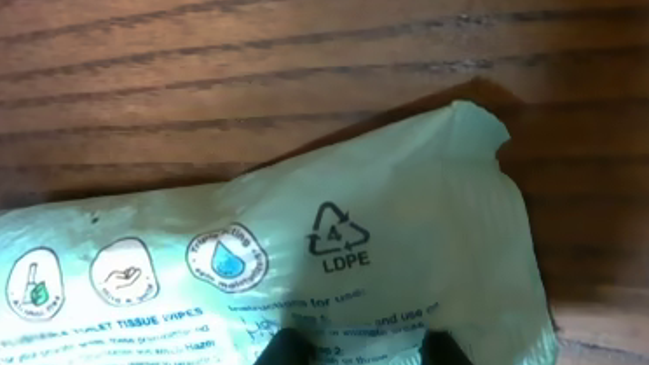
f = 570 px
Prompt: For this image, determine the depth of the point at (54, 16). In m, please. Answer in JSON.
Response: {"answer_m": 0.115}

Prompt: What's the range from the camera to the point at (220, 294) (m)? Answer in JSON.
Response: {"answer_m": 0.094}

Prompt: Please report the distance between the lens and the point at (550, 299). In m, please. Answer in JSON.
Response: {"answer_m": 0.097}

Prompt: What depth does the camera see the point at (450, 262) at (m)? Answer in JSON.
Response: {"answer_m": 0.087}

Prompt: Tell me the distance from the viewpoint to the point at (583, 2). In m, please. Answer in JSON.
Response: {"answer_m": 0.078}

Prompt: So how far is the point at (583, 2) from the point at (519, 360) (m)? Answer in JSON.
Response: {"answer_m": 0.059}

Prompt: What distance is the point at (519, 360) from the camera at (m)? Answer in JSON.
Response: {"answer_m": 0.094}

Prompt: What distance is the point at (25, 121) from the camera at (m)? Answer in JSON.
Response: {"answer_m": 0.128}

